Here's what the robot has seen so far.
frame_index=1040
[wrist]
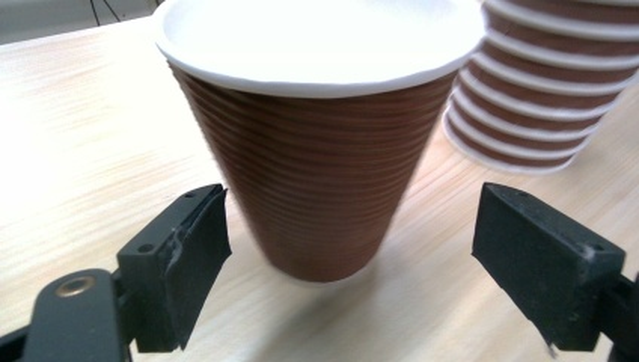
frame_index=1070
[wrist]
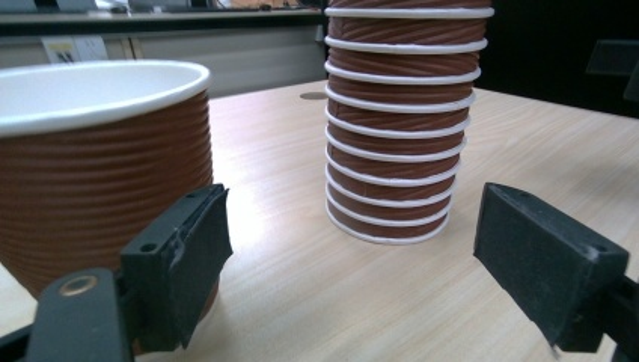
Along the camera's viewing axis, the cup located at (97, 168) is 4 in out.
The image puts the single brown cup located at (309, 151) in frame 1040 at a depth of 3 in.
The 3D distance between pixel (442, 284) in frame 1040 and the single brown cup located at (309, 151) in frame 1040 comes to 4 in.
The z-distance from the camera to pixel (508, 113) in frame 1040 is 7 in.
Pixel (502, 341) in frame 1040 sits 5 in from the camera.
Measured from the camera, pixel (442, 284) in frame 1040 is 6 in away.
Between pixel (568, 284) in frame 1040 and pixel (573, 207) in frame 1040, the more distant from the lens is pixel (573, 207) in frame 1040.
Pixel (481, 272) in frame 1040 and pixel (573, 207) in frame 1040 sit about 3 in from each other.
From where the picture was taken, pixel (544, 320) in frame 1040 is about 3 in away.
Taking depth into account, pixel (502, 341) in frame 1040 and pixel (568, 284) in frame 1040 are 3 in apart.
